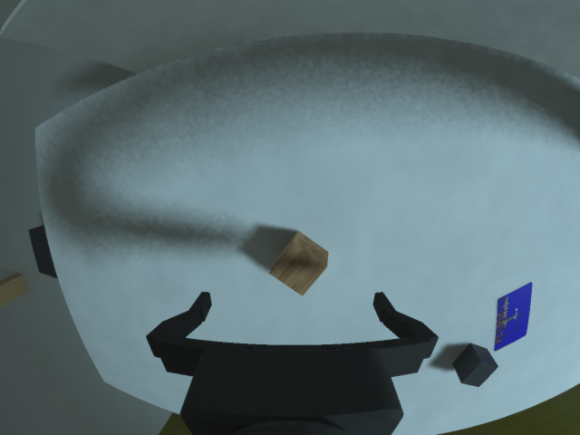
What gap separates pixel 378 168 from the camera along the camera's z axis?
20.5 cm

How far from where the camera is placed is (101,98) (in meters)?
0.23

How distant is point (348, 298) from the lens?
0.23 meters

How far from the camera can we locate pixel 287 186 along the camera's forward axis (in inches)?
8.71

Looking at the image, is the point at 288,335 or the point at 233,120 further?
the point at 288,335

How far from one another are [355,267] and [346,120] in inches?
5.14

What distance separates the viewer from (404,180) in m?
0.20

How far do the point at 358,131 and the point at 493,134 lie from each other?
0.437 feet

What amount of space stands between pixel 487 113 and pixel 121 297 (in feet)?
1.57

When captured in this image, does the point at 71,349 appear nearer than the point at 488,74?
No

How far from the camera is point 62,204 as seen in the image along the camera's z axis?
0.28 m

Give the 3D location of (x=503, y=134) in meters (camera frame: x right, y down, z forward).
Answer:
(0.200, -0.078, 0.174)

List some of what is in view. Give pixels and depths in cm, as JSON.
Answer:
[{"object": "card", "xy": [513, 316], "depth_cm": 20.7}, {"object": "cube", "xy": [300, 264], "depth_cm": 19.9}]

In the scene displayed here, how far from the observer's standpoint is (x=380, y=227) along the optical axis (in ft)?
0.71

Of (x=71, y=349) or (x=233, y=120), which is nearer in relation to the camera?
(x=233, y=120)

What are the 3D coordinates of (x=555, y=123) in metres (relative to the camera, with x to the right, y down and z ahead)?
(0.282, -0.100, 0.155)

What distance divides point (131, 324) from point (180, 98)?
313 millimetres

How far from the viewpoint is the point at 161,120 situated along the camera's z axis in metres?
0.23
